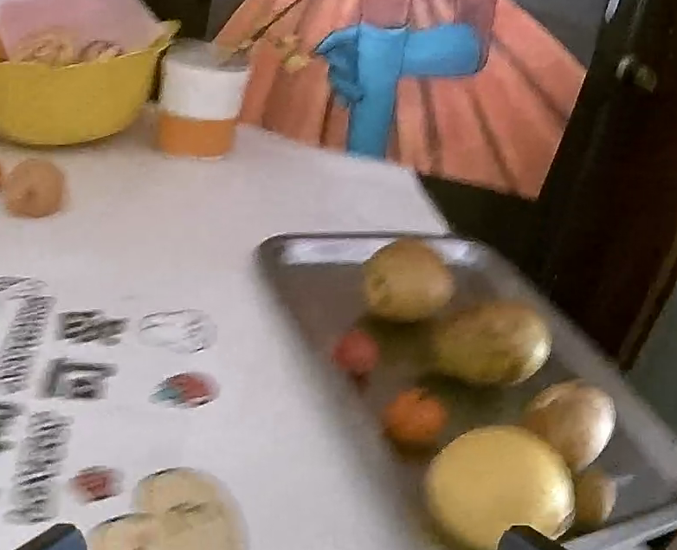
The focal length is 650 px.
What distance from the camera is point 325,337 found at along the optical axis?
0.383m

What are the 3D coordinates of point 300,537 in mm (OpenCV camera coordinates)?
(-15, 107, 248)

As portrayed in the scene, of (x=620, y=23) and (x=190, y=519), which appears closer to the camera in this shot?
(x=190, y=519)

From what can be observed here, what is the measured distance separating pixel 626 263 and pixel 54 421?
97.3 centimetres

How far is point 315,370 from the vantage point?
13.89 inches

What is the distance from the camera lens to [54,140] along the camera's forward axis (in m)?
0.530

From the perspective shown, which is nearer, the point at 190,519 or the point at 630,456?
the point at 190,519

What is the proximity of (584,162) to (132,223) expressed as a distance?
848 mm

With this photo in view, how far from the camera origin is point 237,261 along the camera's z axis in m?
0.442

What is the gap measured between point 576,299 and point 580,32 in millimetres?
480

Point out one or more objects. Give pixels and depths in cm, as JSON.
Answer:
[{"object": "large yellow fruit", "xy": [499, 493], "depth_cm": 23.0}, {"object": "white-and-orange cup", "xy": [202, 97], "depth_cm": 55.9}, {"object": "metal tray", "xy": [321, 295], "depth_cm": 42.6}, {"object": "yellow bowl", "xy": [66, 89], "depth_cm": 49.0}]

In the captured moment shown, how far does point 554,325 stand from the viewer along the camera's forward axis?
0.444m

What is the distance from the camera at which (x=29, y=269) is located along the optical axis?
371 mm

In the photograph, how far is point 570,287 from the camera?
114.0 centimetres

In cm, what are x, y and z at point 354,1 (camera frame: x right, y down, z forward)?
(2.8, -39.9, 87.5)

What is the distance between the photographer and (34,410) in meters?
0.271

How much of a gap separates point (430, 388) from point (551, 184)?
808 mm

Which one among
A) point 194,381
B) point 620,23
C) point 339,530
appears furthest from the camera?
point 620,23
